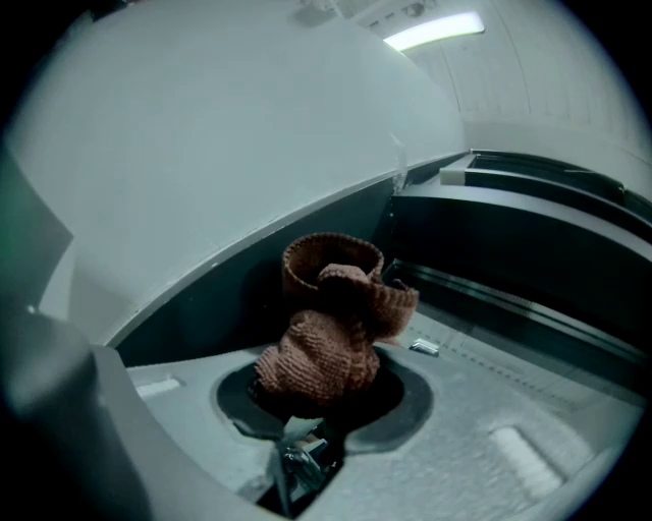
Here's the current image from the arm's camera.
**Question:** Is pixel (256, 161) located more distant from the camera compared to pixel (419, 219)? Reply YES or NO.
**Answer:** NO

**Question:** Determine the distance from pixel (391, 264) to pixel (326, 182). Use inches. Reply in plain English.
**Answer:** The distance of pixel (391, 264) from pixel (326, 182) is about 5.1 in.

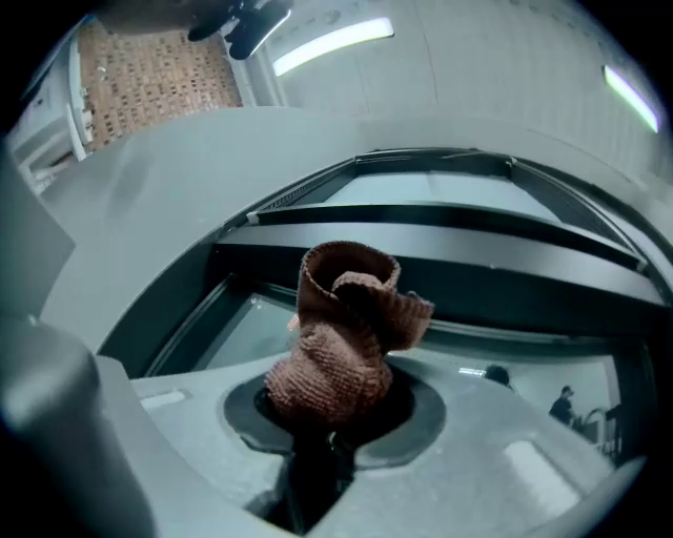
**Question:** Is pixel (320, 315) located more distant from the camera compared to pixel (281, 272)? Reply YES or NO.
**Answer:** NO

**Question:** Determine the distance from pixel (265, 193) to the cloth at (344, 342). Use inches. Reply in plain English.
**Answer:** The distance of pixel (265, 193) from the cloth at (344, 342) is about 19.3 in.

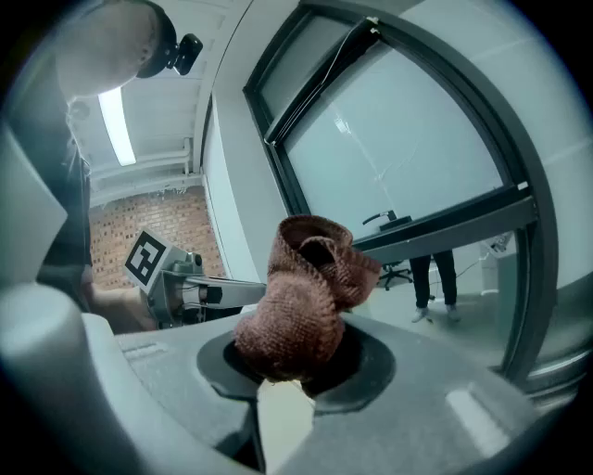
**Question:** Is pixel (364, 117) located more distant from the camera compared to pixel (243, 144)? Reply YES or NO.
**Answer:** NO

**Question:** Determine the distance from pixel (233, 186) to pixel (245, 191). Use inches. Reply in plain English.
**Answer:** The distance of pixel (233, 186) from pixel (245, 191) is about 2.5 in.

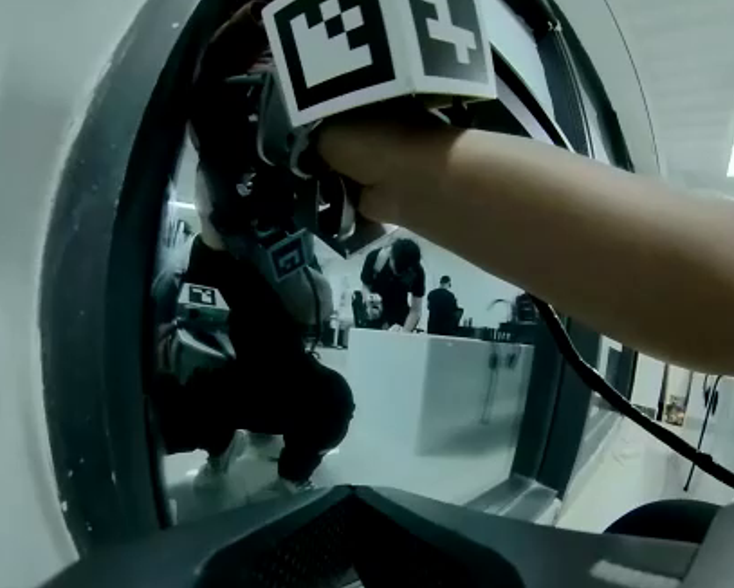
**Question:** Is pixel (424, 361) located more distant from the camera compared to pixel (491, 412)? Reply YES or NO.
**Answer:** NO

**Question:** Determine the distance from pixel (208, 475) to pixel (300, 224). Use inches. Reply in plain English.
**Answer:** The distance of pixel (208, 475) from pixel (300, 224) is about 40.1 in.

